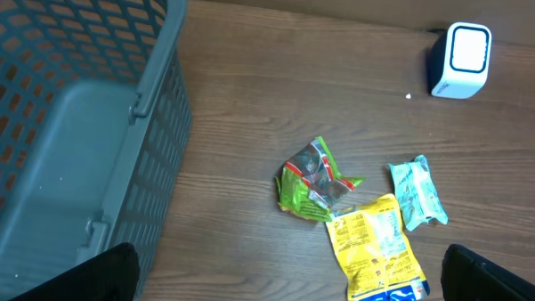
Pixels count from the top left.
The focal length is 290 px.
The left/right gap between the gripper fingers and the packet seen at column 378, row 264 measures 153 mm to the right.
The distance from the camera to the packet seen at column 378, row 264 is 477 mm.
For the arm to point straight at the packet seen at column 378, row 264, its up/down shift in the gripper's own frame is 296 mm down.
